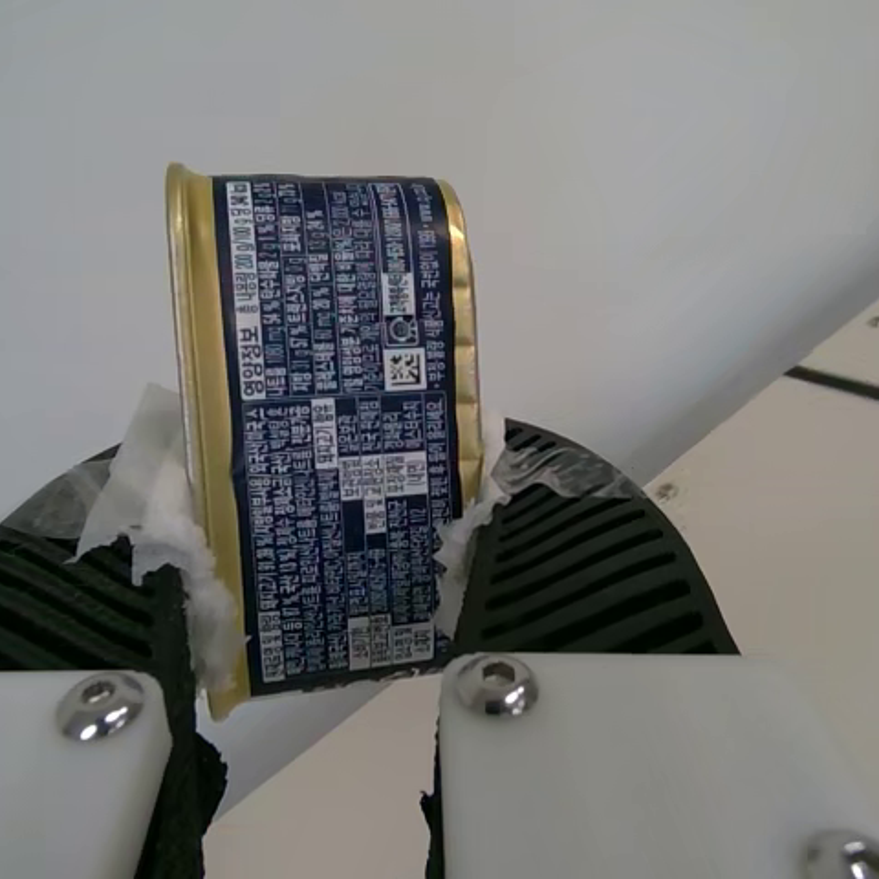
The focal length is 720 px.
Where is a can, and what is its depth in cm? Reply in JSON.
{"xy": [345, 367], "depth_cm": 10.5}
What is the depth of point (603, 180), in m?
0.500
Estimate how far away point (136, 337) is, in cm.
37.9
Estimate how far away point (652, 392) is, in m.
0.589
